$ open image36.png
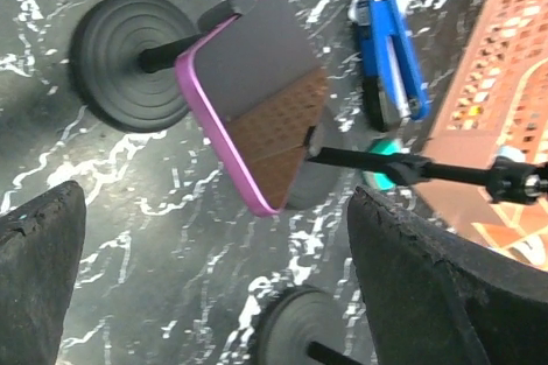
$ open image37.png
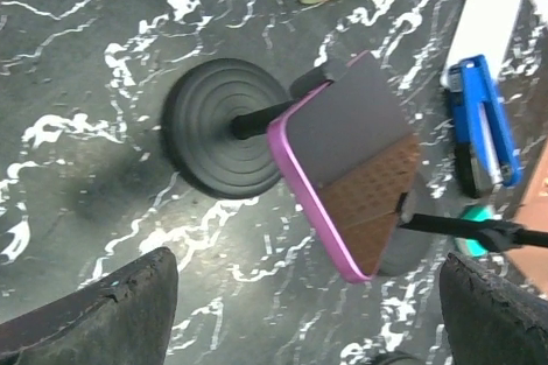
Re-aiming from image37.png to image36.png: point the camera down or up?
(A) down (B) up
A
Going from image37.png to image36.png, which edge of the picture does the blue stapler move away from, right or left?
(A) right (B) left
A
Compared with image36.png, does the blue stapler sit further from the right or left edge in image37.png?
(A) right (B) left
B
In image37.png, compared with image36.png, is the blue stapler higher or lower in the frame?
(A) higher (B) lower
B
